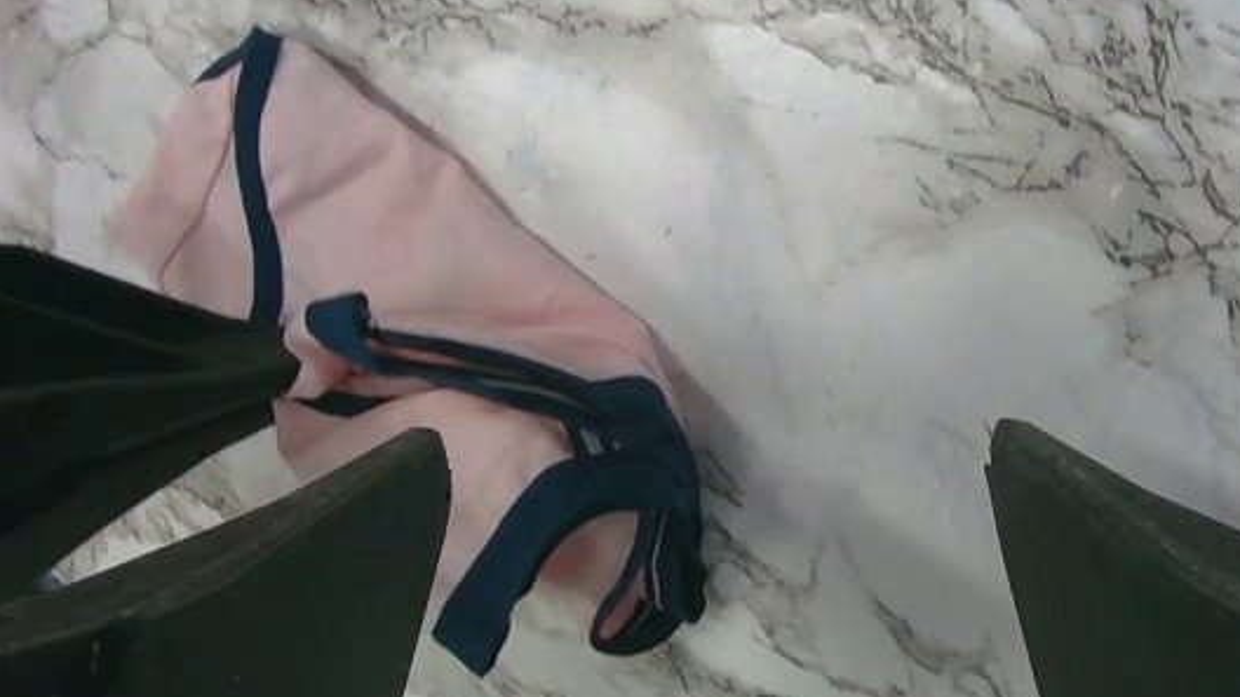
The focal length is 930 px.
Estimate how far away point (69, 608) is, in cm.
8.0
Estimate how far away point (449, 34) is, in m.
0.256
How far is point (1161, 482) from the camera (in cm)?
19.1
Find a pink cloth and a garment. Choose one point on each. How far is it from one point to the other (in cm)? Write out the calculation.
Pink cloth: at (379, 214), depth: about 26.1 cm
Garment: at (290, 207), depth: about 26.6 cm
Offset across the image: about 2.9 cm
Depth offset = 26.6 - 26.1 = 0.5 cm
Total distance = sqrt(offset across the image^2 + depth offset^2) = sqrt(2.9^2 + 0.5^2) = 2.9 cm
